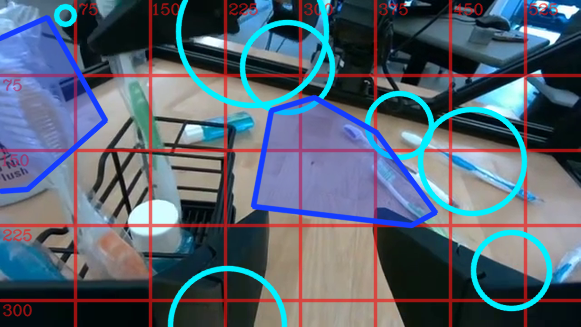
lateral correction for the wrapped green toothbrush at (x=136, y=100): left 10.1 centimetres
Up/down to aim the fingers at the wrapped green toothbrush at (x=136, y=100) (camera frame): up
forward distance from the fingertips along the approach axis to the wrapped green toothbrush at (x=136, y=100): 7.5 centimetres
